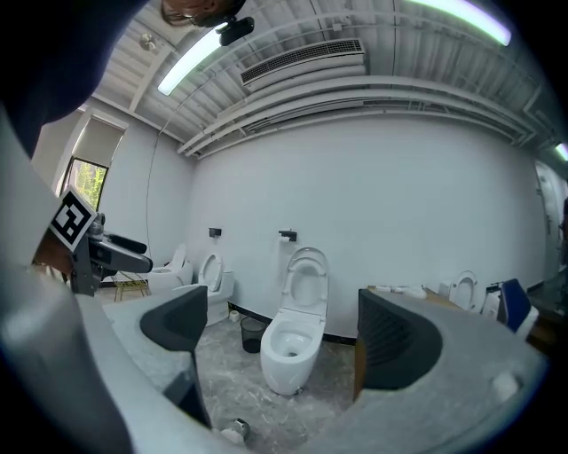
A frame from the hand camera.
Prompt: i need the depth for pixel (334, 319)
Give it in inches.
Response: Around 43.7 inches

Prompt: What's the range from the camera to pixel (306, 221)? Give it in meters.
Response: Around 1.354 meters

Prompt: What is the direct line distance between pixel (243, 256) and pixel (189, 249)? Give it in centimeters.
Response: Around 130.0 centimeters

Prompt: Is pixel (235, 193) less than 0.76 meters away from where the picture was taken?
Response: No

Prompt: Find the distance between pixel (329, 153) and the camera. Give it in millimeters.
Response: Around 1333 millimeters

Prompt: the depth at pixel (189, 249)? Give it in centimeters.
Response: Around 213.6 centimeters

